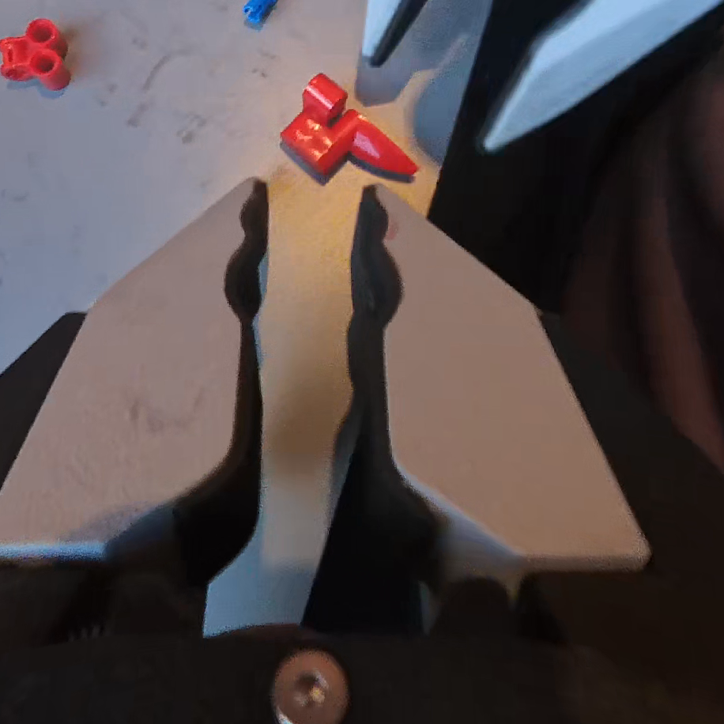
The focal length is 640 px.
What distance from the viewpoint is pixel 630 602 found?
6.7 cm

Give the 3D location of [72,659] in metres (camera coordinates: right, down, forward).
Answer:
(-0.024, 0.023, 0.055)

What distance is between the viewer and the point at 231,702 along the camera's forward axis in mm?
54

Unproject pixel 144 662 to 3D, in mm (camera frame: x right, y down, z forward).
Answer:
(-18, 23, 56)

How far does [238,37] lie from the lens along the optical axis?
0.491 feet

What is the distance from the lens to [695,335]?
6.60 inches

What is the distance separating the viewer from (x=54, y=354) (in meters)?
0.085

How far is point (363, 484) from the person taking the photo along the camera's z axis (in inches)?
5.92

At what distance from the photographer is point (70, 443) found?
0.247ft

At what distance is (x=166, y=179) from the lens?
14.7 centimetres

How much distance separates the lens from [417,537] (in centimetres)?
7.6
